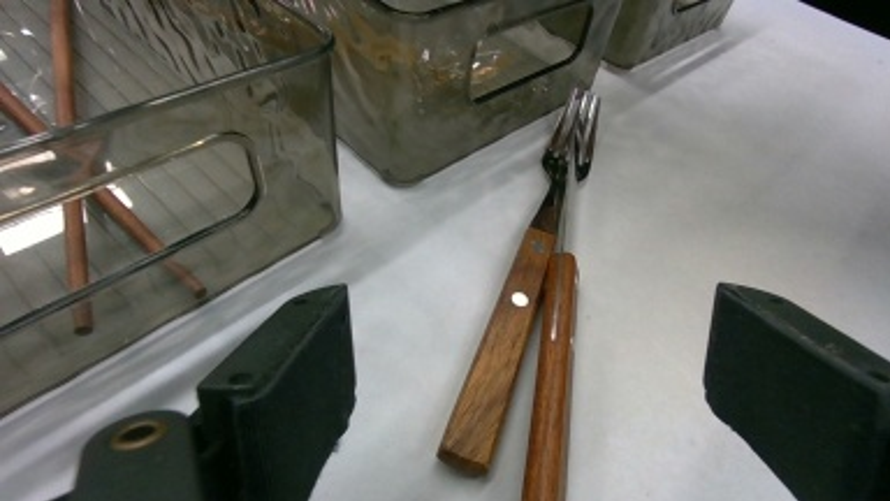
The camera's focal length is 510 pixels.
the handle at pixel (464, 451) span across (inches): 0.5
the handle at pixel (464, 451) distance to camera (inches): 5.7
